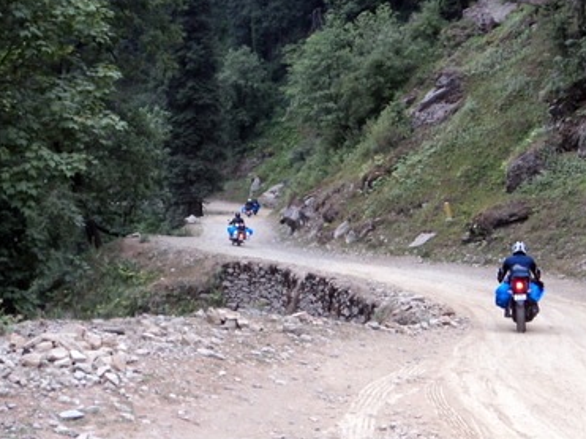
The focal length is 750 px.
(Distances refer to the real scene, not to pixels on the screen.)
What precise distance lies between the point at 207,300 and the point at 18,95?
486 inches

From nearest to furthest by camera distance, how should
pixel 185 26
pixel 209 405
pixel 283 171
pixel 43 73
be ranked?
pixel 209 405 → pixel 43 73 → pixel 185 26 → pixel 283 171

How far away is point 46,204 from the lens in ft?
40.9

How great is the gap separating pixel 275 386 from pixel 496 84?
23731 mm

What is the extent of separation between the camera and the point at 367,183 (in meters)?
30.1

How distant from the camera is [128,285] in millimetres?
22563

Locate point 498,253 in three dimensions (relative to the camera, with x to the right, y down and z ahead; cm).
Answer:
(579, 96, 2195)

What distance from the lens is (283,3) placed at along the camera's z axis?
60608mm

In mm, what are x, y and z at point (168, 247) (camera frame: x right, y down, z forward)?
(-4559, 998, 26776)

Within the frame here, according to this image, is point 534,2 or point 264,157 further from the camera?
point 264,157

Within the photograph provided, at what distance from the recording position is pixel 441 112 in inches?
1204

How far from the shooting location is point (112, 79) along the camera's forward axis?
12.6 metres

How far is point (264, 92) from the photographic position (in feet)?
194

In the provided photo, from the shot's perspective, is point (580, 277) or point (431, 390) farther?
point (580, 277)

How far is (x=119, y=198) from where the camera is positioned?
24.6 meters

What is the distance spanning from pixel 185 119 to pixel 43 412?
34.4m

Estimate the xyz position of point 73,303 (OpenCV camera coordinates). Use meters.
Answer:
(-5.29, 2.03, 17.53)

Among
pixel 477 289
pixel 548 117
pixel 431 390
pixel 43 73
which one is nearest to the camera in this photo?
pixel 431 390

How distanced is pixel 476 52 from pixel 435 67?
2.14 m

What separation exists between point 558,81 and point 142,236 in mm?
15617

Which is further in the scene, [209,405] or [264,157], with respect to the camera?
[264,157]

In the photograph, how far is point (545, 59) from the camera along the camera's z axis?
2761 centimetres

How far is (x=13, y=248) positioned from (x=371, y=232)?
15798 mm
